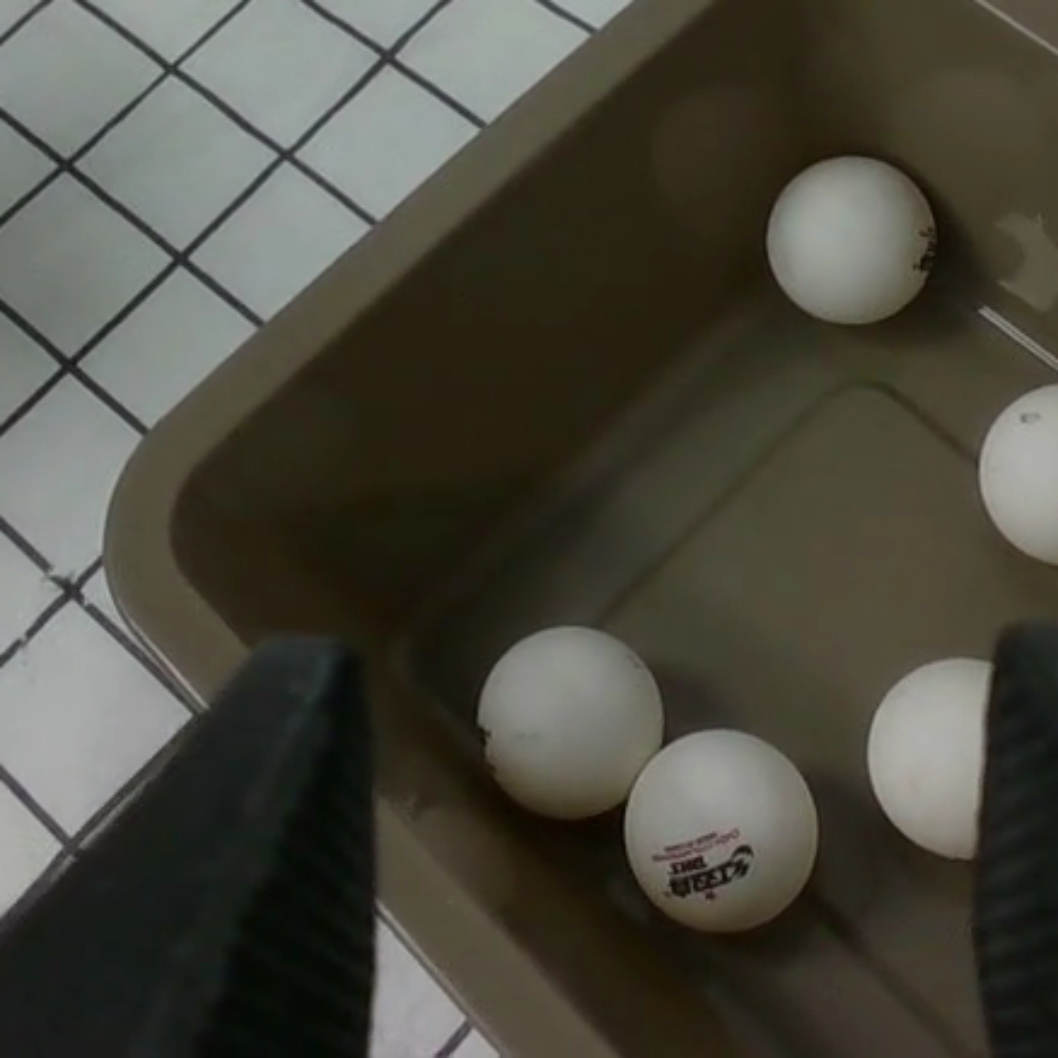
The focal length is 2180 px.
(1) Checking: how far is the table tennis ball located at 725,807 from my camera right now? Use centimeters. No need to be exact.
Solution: From the viewpoint of this photo, the table tennis ball located at 725,807 is 44 cm away.
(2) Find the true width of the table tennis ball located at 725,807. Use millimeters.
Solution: The table tennis ball located at 725,807 is roughly 39 mm across.
